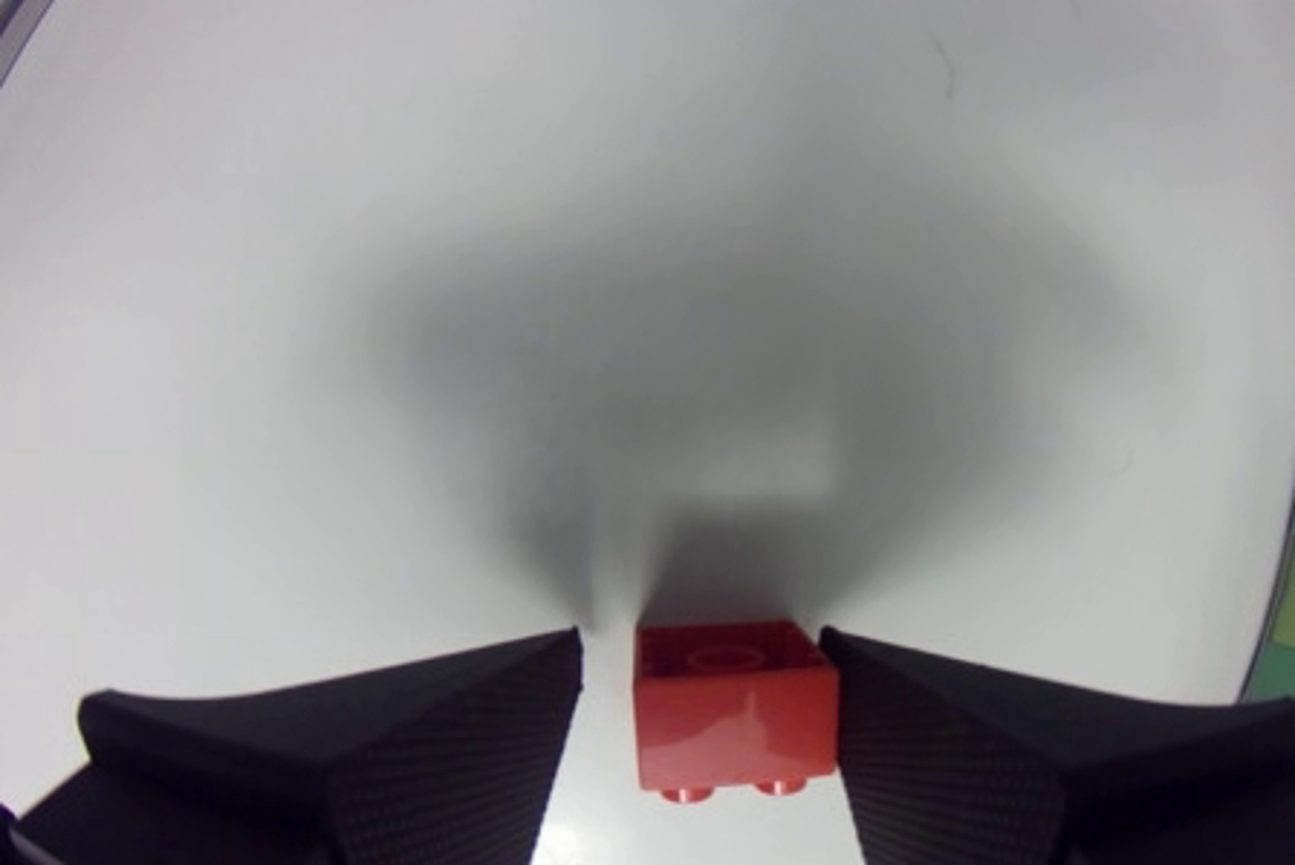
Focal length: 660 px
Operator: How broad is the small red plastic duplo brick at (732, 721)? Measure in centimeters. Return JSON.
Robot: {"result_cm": 3.4}
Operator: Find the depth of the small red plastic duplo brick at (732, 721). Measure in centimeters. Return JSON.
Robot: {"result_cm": 10.5}
